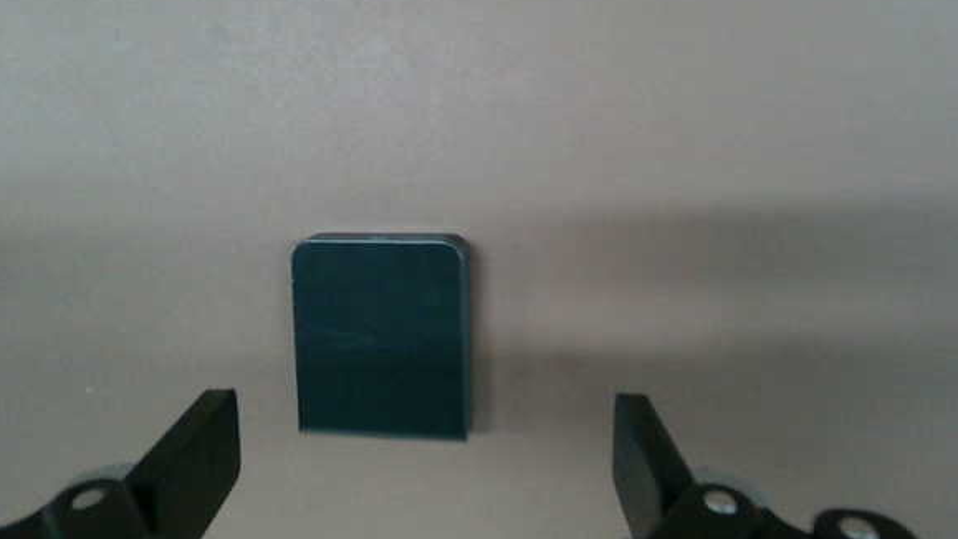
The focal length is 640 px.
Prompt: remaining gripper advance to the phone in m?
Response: 0.093 meters

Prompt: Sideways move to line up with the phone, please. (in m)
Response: left by 0.025 meters

